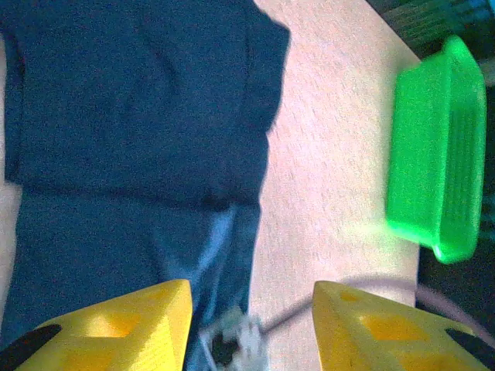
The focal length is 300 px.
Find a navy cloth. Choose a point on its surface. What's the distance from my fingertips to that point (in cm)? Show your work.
Where the fingertips would meet: at (251, 295), depth: about 9.3 cm
Navy cloth: at (141, 103), depth: about 24.5 cm
Forward = object depth - fingertip depth = 24.5 - 9.3 = 15.2 cm
Right of the fingertips: about -8.7 cm
Down from the fingertips: about -10.0 cm
Total distance = sqrt(forward^2 + right^2 + down^2) = sqrt(15.2^2 + (-8.7)^2 + (-10.0)^2) = 20.2 cm
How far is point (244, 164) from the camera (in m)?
0.32
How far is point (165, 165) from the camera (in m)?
0.26
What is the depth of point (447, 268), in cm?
66.0
